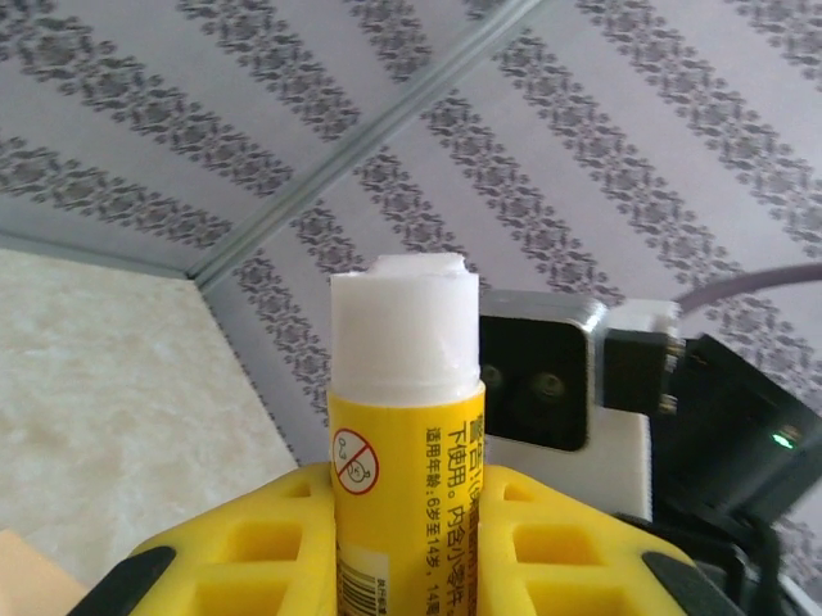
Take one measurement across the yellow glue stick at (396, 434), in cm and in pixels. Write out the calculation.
Real size ≈ 2.4 cm
Opposite edges: (330, 434), (483, 434)
Apparent size = 483 - 330 = 153 px
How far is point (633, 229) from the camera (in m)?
0.680
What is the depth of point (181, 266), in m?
0.823
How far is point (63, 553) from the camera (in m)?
0.388
